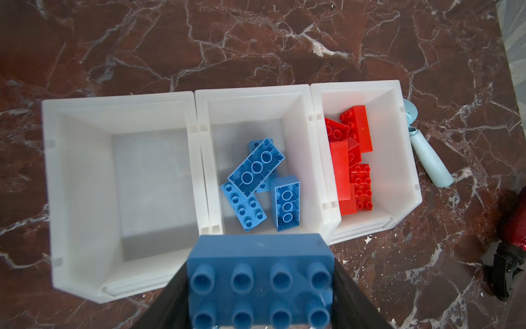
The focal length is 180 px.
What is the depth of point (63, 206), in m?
0.15
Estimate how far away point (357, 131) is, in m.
0.26
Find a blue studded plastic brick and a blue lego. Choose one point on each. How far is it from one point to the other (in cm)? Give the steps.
Blue studded plastic brick: at (260, 279), depth ≈ 7.8 cm
Blue lego: at (283, 185), depth ≈ 21.3 cm
Gap in the image plane ≈ 3.4 cm
Depth gap = 21.3 - 7.8 = 13.5 cm
Total distance = √(gap in the image plane² + depth gap²) = √(3.4² + 13.5²) = 13.9 cm
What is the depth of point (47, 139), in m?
0.15
